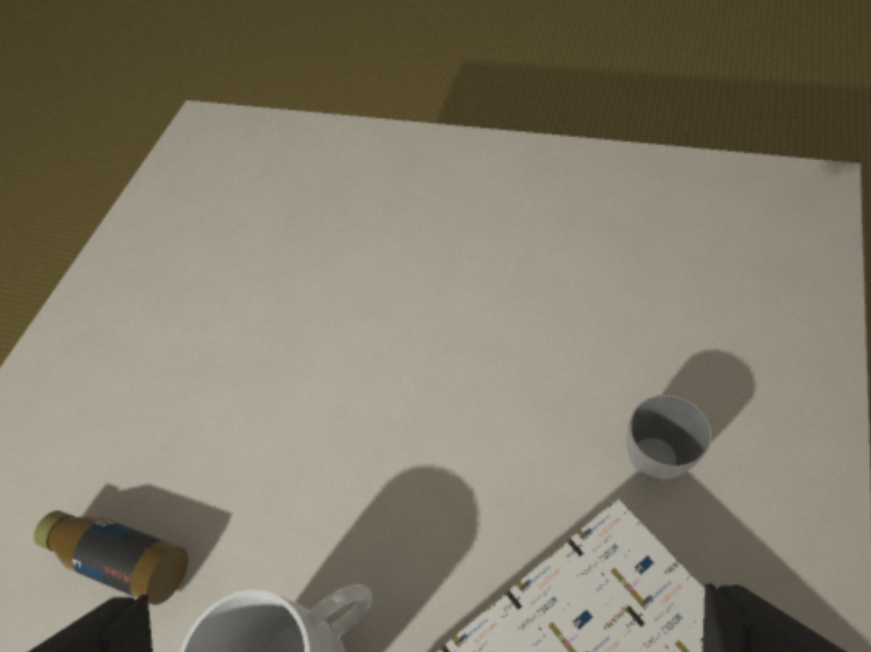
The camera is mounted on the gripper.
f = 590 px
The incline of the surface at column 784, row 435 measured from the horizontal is 0°.
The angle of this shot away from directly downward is 33°.
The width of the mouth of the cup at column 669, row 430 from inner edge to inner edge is 5.2 centimetres.
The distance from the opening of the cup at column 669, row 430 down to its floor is 5.7 centimetres.
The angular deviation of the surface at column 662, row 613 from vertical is 90°.
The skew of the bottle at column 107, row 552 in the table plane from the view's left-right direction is 19°.
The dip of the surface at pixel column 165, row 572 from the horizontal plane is 90°.
